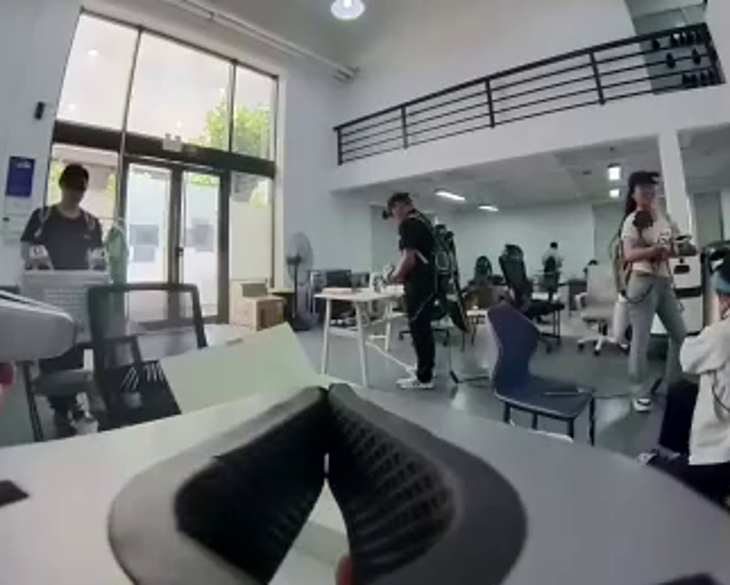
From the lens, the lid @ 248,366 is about seventy-two centimetres away.
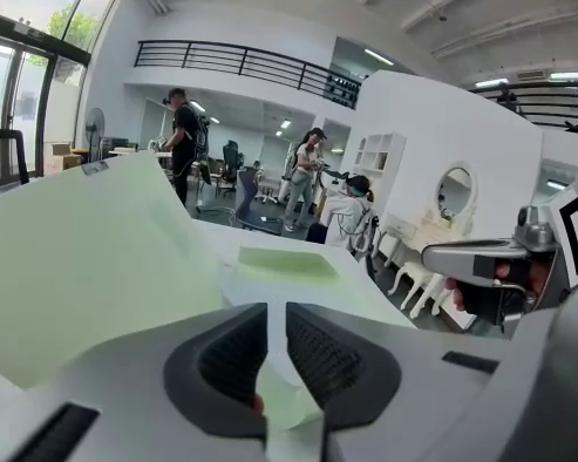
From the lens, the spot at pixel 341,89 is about four hundred seventy-three centimetres away.
